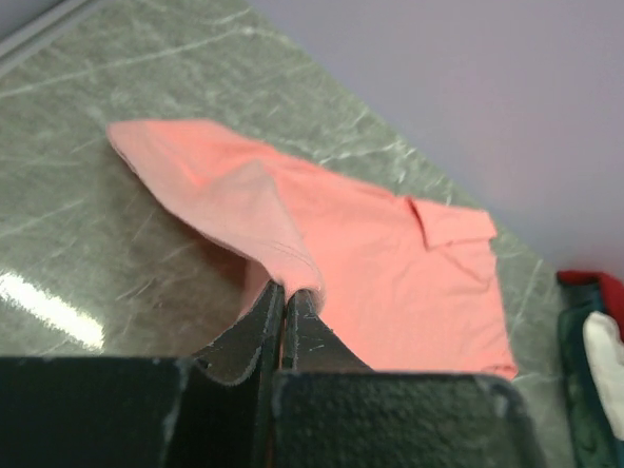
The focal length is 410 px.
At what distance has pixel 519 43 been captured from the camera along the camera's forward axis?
51.5 centimetres

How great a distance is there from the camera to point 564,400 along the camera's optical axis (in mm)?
659

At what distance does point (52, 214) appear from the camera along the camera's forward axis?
1.228ft

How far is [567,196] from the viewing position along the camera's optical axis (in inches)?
25.52

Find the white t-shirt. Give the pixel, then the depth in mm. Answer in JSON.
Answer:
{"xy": [612, 349], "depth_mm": 605}

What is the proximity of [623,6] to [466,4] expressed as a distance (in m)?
0.161

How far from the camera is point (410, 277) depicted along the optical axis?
578 mm

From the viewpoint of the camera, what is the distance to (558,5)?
471mm

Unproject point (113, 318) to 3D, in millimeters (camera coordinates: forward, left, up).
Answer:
(370, 181, -77)

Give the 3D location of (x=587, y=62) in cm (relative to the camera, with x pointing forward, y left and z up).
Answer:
(50.1, -33.3, 20.7)

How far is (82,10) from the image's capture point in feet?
1.536

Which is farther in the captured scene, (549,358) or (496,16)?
(549,358)

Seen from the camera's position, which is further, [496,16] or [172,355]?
[496,16]

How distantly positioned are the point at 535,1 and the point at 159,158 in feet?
1.493

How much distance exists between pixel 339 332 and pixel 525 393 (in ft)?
1.118

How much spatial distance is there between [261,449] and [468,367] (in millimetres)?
581

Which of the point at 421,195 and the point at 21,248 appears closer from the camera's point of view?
the point at 21,248

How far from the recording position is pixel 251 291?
0.444 m
